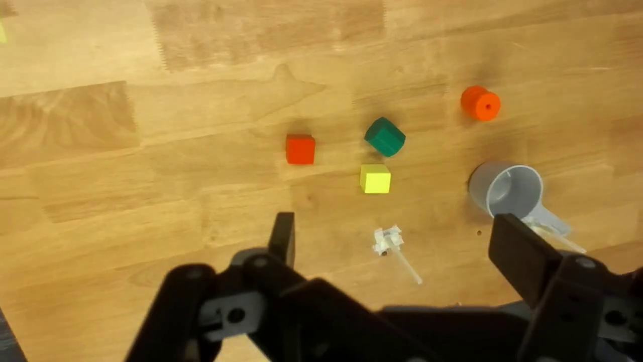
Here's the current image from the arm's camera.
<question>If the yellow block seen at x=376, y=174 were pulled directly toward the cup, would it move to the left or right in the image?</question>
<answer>Right</answer>
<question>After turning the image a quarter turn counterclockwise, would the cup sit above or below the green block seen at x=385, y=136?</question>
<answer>Above</answer>
